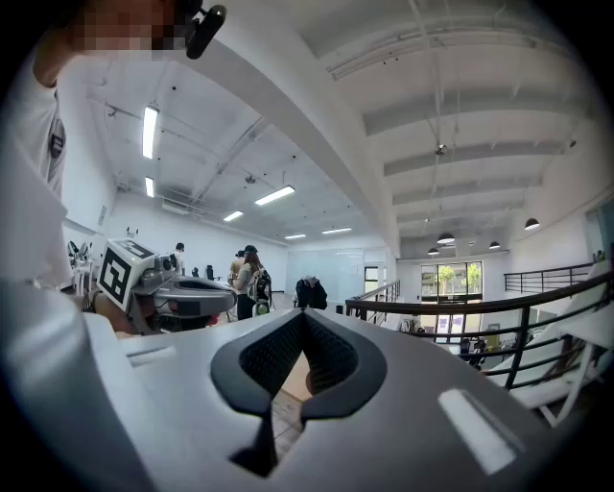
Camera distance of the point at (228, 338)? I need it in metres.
0.06 m
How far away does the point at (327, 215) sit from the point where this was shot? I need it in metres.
5.45 m
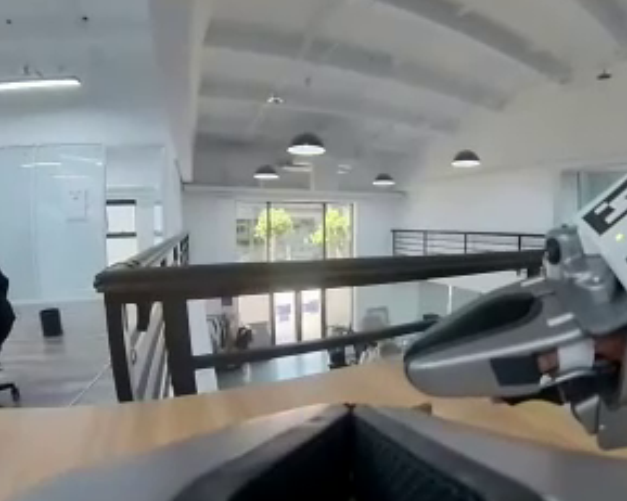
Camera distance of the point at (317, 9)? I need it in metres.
3.09 m
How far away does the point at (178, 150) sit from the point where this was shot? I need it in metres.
3.94 m
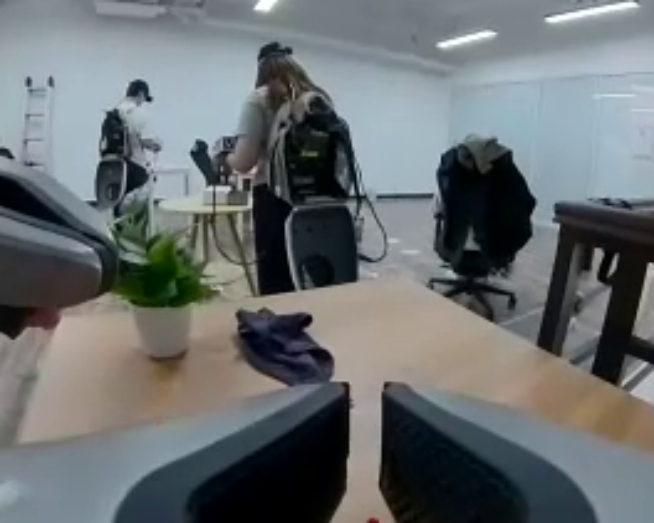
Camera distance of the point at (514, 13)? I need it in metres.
4.22 m
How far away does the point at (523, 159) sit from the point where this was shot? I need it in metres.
4.57 m
